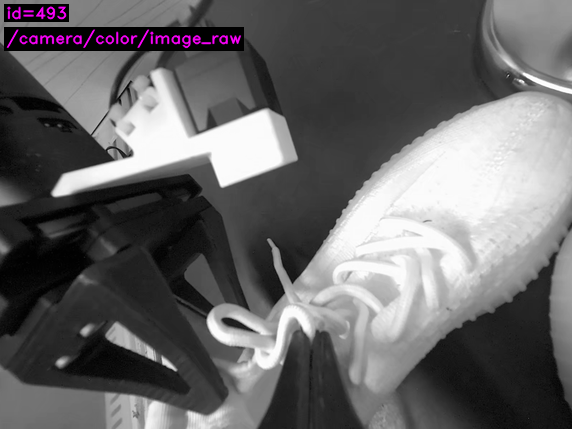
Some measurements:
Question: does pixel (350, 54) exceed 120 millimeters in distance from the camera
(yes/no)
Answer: yes

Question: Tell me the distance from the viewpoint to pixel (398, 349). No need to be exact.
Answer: roughly 87 millimeters

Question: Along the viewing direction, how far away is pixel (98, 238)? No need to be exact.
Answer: roughly 103 millimeters

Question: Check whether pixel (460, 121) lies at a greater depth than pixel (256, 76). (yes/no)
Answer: yes

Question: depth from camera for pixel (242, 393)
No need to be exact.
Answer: roughly 106 millimeters

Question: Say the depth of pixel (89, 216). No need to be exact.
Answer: roughly 102 millimeters

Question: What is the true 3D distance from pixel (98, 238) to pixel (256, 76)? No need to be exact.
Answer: roughly 86 millimeters

